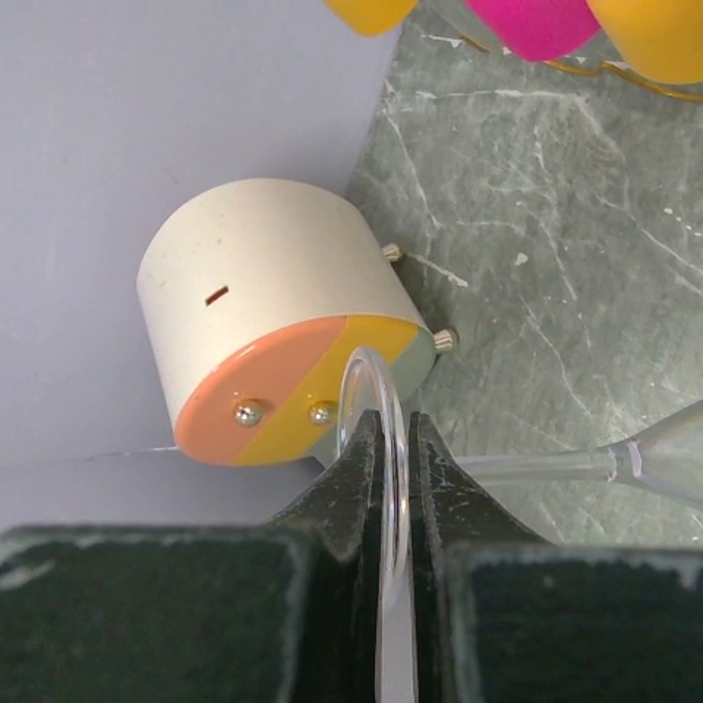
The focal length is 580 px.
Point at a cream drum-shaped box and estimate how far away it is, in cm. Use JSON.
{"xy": [267, 279], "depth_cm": 44.2}
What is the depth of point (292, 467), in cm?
74.6
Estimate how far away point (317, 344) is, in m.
0.443
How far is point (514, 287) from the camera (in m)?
0.543
